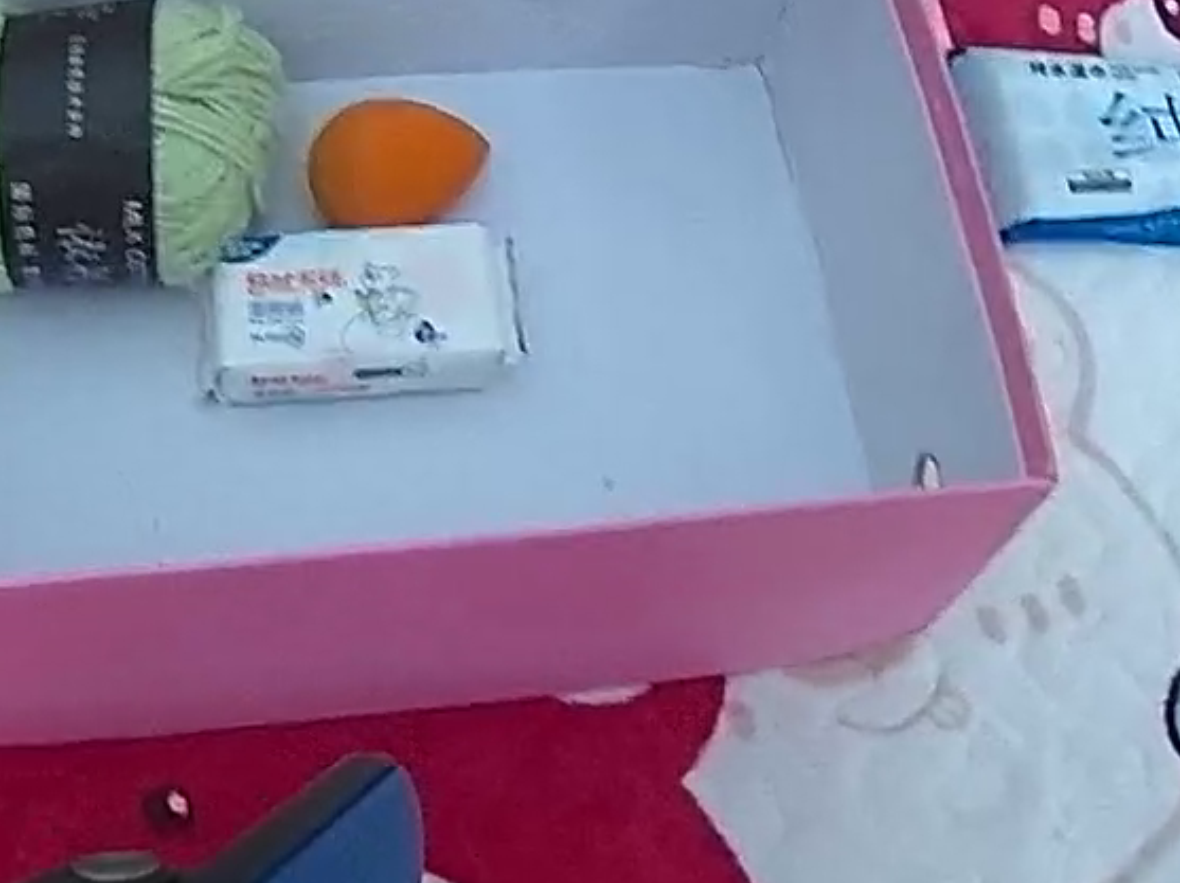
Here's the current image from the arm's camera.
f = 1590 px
If a person has spotted the small white tissue pack located at (x=361, y=316), is looking leftward in the picture the right advice for finding the blue-white wipes pack located at (x=1155, y=151)? Answer in JSON.
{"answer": "no"}

To bring the orange sponge toward the blue-white wipes pack located at (x=1155, y=151), should the gripper drag it leftward in the image? Answer in JSON.
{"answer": "no"}

Which way, right or left in the camera's view, would the orange sponge move if kicked on the side turned away from the green yarn ball? Answer in JSON.
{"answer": "left"}

Cutting away the image from the top down, is the small white tissue pack located at (x=361, y=316) gone before the green yarn ball? Answer in JSON.
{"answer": "no"}

To push the green yarn ball out of the shot without it ever being centred, should the camera turn left or right? Answer in JSON.
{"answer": "right"}

